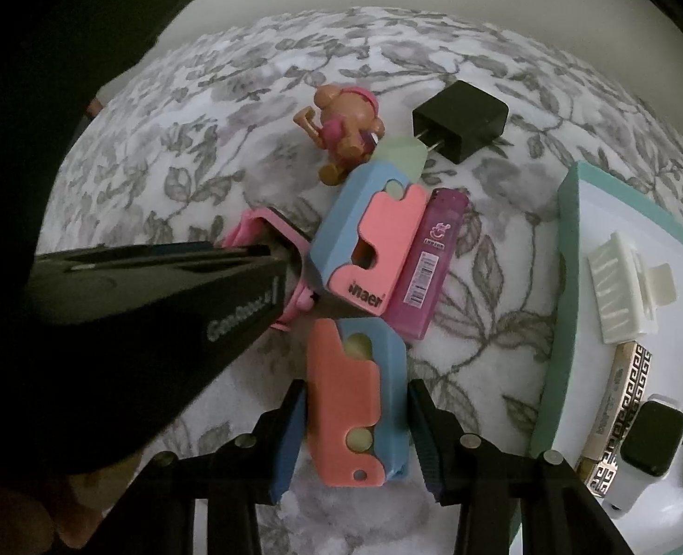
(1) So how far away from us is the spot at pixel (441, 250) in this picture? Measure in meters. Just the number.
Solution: 0.124
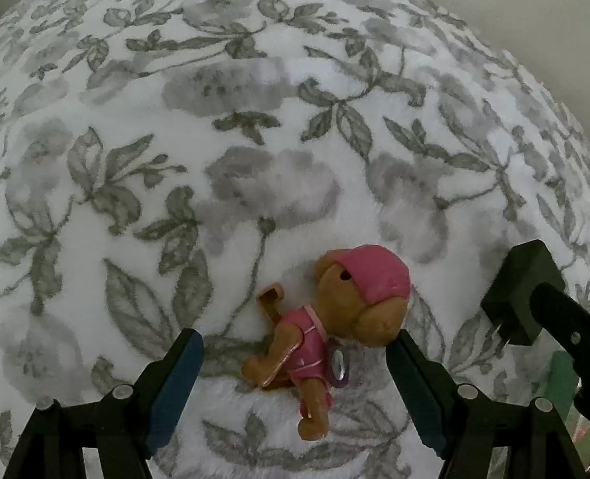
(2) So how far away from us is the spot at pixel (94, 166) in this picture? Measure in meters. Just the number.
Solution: 0.129
